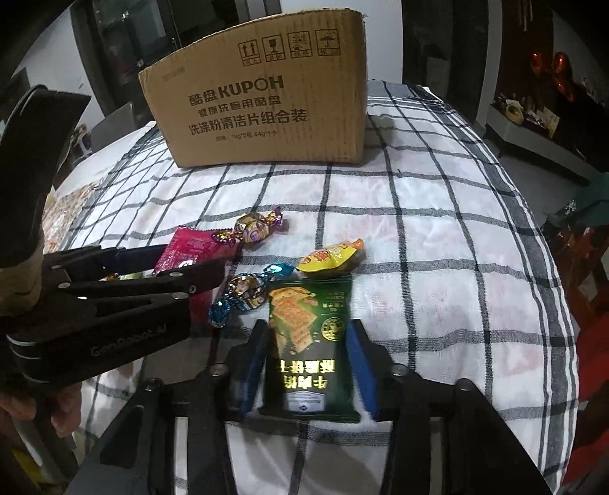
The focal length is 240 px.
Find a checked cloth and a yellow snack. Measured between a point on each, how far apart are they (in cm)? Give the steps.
Checked cloth: pixel (457, 288), depth ≈ 13.3 cm
Yellow snack: pixel (333, 256), depth ≈ 13.8 cm
Offset across the image ≈ 8.7 cm
Depth offset = 13.8 − 13.3 = 0.5 cm
Total distance = √(offset across the image² + depth offset²) = √(8.7² + 0.5²) = 8.7 cm
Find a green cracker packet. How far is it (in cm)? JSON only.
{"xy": [307, 379], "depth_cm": 10.3}
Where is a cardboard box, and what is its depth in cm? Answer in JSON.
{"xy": [276, 88], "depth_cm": 15.6}
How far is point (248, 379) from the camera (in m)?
0.073
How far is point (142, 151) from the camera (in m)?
0.368
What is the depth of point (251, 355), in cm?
8.5
